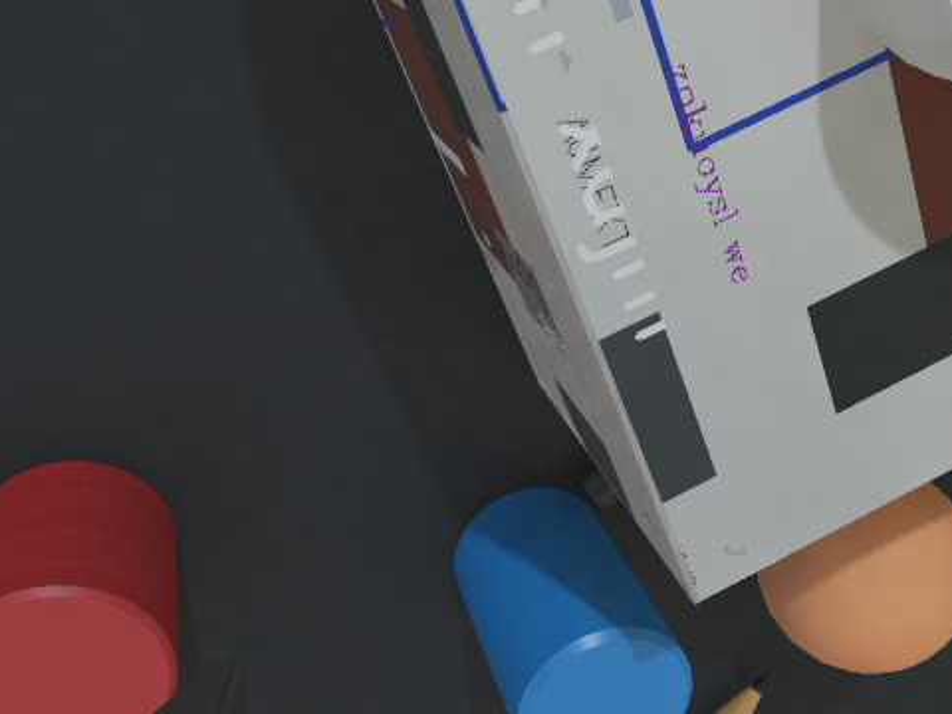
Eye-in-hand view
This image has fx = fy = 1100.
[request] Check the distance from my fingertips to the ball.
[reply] The separation between the fingertips and the ball measures 83 mm.
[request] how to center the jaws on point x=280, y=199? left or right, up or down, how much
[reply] In the plane normal to the approach direction, the tool must move to align with point x=280, y=199 by 51 mm left and 40 mm up.
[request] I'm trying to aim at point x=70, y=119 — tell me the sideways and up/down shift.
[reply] Before approaching point x=70, y=119, the arm must first move 80 mm left and 56 mm up.
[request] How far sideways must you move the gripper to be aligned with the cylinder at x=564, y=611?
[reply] With respect to the gripper tips, the lateral displacement of the cylinder at x=564, y=611 is 4 mm left.
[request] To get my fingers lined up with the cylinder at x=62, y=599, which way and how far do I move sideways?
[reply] Laterally, the cylinder at x=62, y=599 lies away from the gripper tips by 76 mm left.
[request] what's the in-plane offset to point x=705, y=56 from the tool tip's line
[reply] The end effector points straight at point x=705, y=56 after shifting 8 mm right and 74 mm up.
